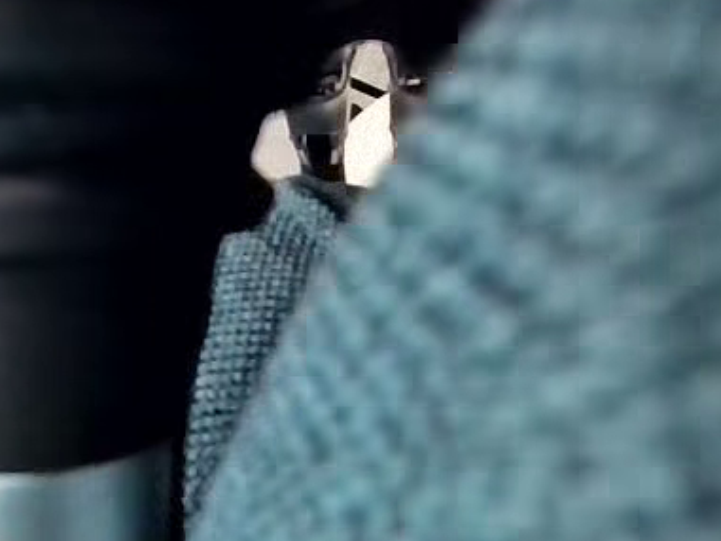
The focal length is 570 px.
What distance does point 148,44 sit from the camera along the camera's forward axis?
0.05 m

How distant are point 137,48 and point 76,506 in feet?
0.19

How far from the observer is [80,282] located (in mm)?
64

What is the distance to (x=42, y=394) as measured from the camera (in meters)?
0.07

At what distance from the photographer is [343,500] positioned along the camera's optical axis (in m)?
0.07

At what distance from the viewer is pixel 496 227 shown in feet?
0.21

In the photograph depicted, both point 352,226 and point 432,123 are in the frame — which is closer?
point 352,226

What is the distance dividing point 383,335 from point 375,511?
2.2 cm

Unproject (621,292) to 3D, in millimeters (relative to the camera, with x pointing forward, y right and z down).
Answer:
(56, 25, 2)

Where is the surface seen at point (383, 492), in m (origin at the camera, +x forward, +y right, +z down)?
(0.067, 0.003, 0.027)

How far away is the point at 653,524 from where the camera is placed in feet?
0.16

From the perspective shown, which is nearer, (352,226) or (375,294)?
(352,226)

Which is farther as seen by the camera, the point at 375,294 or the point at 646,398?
the point at 375,294

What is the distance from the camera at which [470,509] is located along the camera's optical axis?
61 millimetres

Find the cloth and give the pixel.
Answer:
(640, 430)

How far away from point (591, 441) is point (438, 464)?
0.02 meters

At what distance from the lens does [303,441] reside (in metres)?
0.06
